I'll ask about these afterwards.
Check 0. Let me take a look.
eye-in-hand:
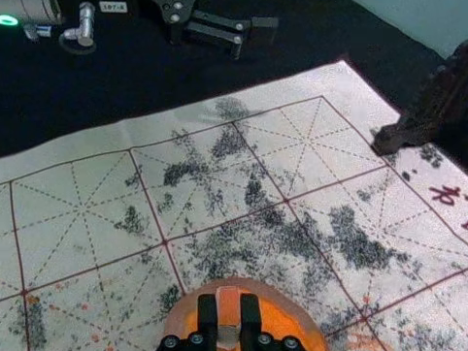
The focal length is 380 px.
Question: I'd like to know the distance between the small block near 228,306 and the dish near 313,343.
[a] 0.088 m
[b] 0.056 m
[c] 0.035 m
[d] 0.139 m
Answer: [a] 0.088 m

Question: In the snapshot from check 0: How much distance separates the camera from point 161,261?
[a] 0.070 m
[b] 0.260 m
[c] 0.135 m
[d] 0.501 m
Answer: [b] 0.260 m

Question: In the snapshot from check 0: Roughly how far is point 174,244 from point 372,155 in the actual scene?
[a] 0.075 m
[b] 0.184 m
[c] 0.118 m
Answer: [b] 0.184 m

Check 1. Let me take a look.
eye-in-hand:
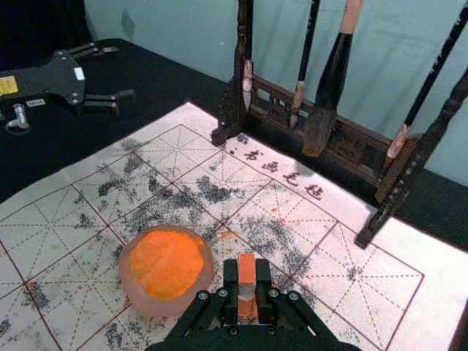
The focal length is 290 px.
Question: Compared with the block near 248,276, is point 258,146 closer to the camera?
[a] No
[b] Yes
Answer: [a] No

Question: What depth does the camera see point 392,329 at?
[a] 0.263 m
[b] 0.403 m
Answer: [a] 0.263 m

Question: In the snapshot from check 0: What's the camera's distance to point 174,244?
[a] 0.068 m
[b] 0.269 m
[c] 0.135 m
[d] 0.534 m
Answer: [b] 0.269 m

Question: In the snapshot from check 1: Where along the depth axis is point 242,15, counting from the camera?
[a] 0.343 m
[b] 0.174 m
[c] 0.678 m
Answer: [a] 0.343 m

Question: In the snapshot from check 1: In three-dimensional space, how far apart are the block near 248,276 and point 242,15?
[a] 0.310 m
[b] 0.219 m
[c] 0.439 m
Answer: [a] 0.310 m

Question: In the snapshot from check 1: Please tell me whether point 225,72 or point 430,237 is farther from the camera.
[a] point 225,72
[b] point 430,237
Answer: [a] point 225,72

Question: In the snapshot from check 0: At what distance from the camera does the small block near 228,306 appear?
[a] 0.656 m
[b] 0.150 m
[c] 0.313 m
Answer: [b] 0.150 m

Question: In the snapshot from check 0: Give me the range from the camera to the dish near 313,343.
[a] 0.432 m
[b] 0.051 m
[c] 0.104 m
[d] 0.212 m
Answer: [d] 0.212 m

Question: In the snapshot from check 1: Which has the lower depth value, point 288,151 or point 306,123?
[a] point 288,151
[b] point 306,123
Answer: [b] point 306,123

